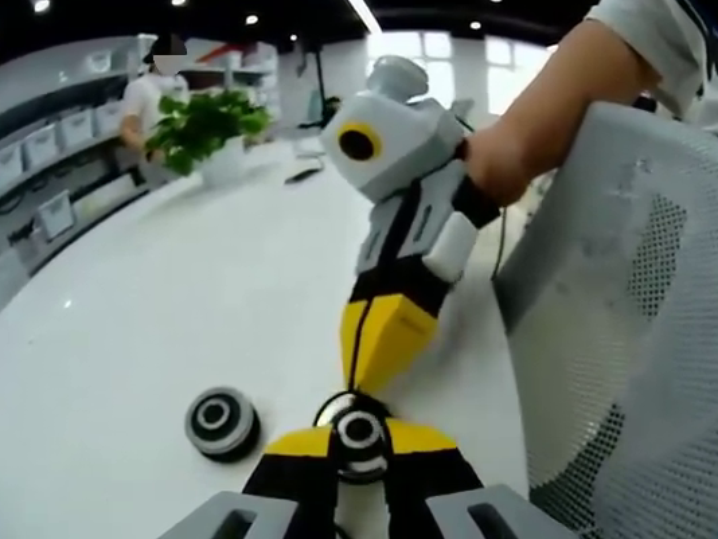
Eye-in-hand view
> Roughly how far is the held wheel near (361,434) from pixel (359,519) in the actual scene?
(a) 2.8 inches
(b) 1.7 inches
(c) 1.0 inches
(b) 1.7 inches
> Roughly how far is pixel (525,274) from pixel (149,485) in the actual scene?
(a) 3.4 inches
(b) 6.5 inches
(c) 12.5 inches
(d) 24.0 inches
(c) 12.5 inches
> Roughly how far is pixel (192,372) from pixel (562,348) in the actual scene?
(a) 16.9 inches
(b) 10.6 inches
(b) 10.6 inches
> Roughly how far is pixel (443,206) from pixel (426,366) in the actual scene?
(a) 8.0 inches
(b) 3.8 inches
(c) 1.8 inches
(b) 3.8 inches
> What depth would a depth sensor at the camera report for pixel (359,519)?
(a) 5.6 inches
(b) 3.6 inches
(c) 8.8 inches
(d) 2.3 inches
(b) 3.6 inches
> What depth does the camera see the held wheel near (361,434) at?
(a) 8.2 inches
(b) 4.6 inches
(b) 4.6 inches
